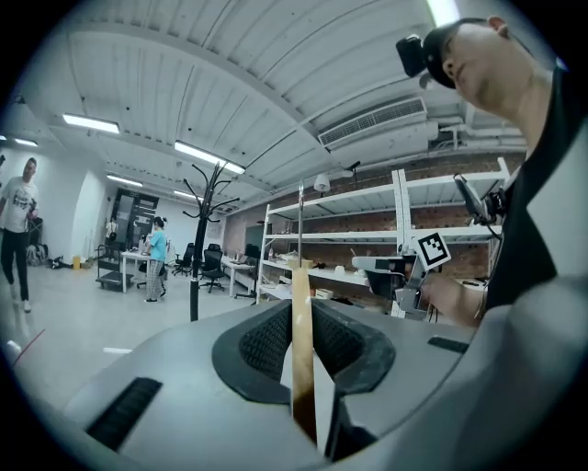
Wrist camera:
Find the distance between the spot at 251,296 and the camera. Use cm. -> 302.3 cm from the camera.
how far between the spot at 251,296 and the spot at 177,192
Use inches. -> About 144.6 in apart.
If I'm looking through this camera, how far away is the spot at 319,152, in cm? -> Approximately 215.5 cm.
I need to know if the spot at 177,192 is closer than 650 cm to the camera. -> Yes.
